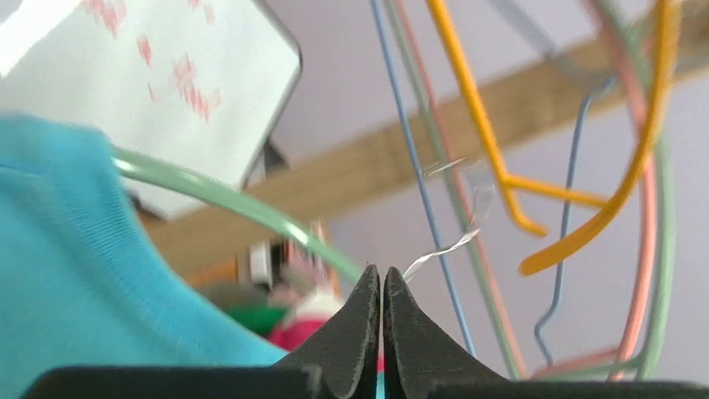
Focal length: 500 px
Next: depth of pixel x=548, y=342 minus depth of pixel x=564, y=69. Round it. Reply in plain English. The depth gap between pixel x=564, y=69 and the farther pixel x=548, y=342 is 54cm.
Is pixel x=423, y=168 nearer to the point the photo was taken from than pixel x=270, y=332? Return a boolean. true
What's the depth to pixel x=214, y=6? Round it. Reply in plain English. The scene depth at pixel x=214, y=6 is 61cm.
